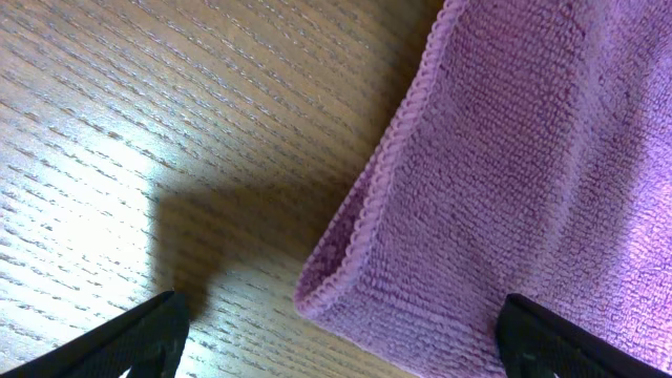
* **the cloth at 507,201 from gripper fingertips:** 0.058 m.
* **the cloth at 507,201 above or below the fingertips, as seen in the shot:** Above.
